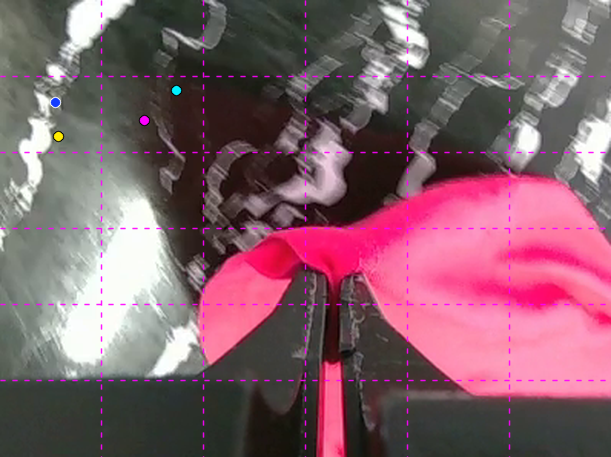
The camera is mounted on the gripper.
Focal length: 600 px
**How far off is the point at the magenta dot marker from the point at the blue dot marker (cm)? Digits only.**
3.6

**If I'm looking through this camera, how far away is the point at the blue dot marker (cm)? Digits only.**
24.7

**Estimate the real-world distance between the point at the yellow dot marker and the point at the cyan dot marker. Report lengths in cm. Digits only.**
5.1

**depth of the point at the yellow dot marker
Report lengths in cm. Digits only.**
25.2

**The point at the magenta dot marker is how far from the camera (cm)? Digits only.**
26.2

